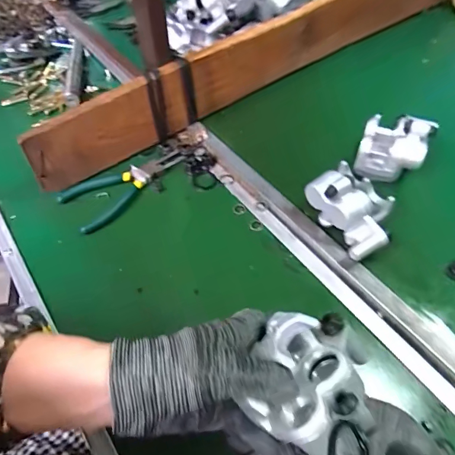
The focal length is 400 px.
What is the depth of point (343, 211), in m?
0.39
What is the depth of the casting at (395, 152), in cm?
47.4
